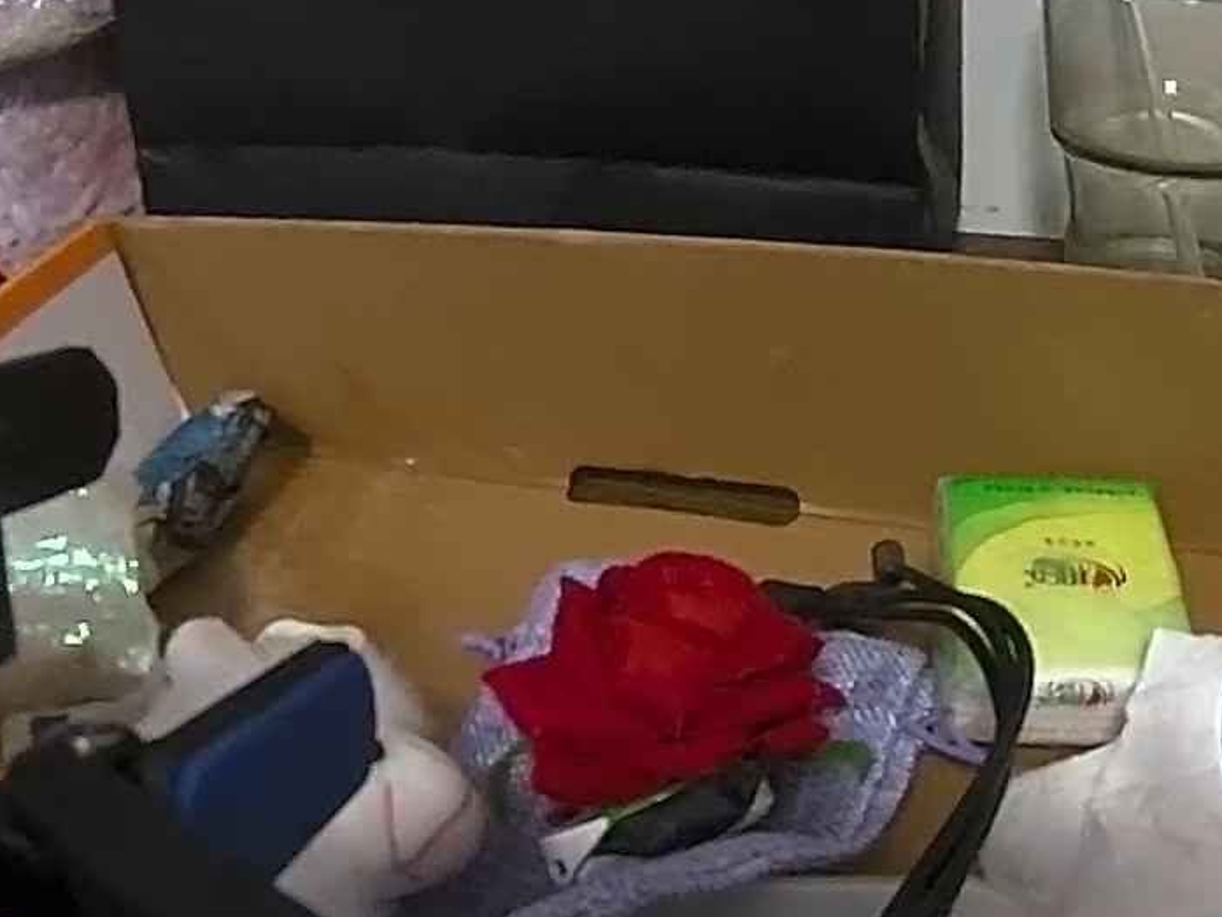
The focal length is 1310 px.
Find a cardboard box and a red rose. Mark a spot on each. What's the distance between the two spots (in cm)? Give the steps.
Cardboard box: at (481, 393), depth ~ 32.9 cm
Red rose: at (675, 670), depth ~ 21.2 cm
Gap across the image ~ 7.5 cm
Depth gap = 32.9 - 21.2 = 11.7 cm
Distance = sqrt(gap across the image**2 + depth gap**2) = sqrt(7.5**2 + 11.7**2) = 13.9 cm
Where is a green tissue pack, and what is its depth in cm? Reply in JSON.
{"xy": [1075, 558], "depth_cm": 26.8}
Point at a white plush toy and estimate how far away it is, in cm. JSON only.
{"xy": [412, 828], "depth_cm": 19.7}
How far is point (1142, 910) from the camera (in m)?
0.179
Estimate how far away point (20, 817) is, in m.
0.074
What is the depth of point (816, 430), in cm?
30.9
